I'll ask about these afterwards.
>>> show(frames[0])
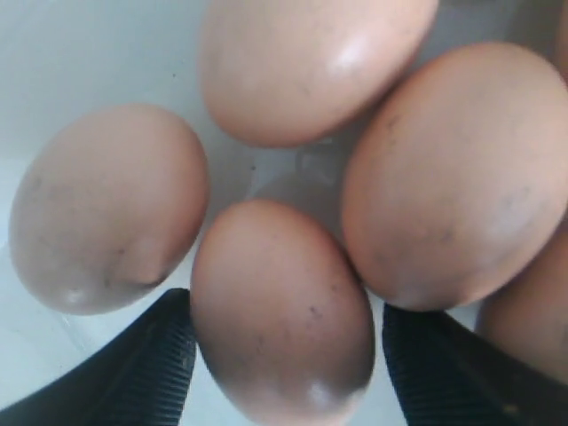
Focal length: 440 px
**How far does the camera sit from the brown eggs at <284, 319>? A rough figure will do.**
88 millimeters

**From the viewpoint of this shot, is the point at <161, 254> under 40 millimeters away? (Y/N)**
N

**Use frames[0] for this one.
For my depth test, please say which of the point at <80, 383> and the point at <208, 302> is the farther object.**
the point at <208, 302>

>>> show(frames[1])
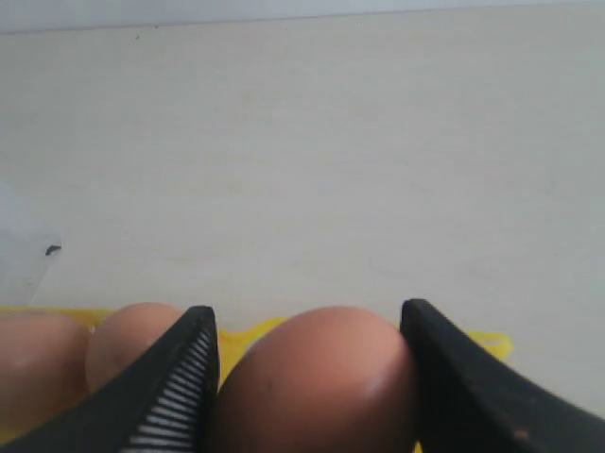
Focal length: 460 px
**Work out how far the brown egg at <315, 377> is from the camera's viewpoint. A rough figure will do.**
92 millimeters

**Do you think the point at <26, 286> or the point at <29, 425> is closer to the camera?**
the point at <29, 425>

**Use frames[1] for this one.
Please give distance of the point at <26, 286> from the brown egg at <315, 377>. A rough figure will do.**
218 millimeters

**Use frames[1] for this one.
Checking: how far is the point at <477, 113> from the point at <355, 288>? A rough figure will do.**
139 millimeters

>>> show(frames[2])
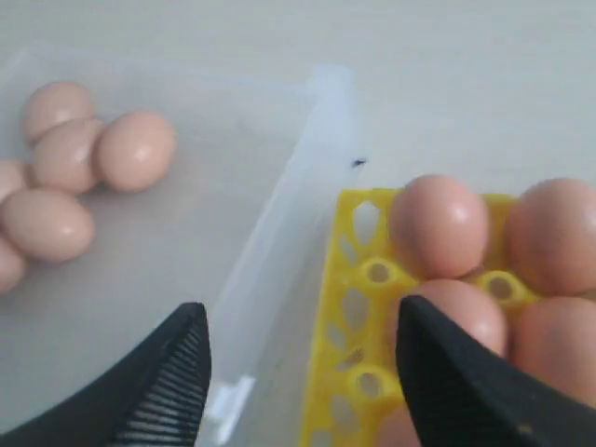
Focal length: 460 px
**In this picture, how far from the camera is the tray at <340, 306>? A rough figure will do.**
201 millimeters

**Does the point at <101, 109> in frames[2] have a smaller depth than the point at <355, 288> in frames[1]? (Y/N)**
N

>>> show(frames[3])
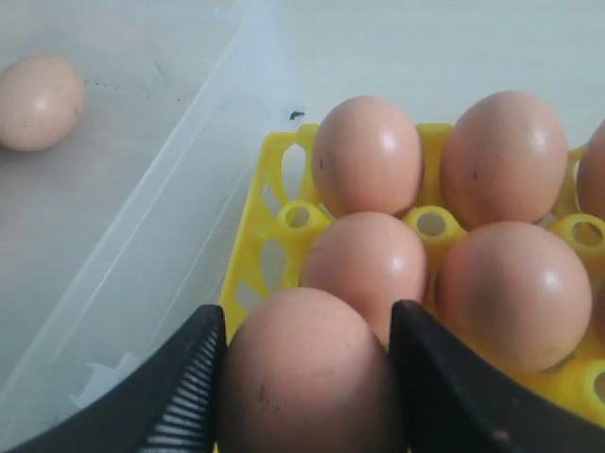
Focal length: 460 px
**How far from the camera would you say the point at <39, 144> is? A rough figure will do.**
244 millimeters

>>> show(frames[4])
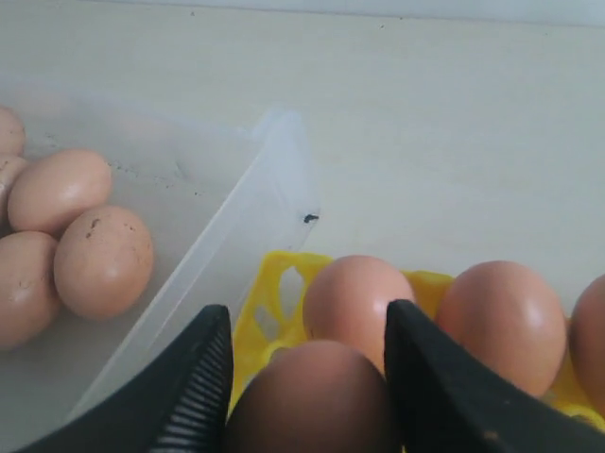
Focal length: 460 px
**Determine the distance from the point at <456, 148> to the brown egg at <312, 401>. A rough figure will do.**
237 millimeters

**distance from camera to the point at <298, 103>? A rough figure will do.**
331 millimeters

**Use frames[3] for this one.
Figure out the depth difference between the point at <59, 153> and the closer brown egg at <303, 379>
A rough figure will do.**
182 millimeters

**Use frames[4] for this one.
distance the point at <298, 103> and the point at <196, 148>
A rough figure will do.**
101 millimeters

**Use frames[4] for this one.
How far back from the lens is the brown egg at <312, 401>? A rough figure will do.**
81 millimeters

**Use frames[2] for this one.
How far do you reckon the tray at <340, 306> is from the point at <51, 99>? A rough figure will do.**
239 millimeters

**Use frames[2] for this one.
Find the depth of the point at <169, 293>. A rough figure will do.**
268 millimeters

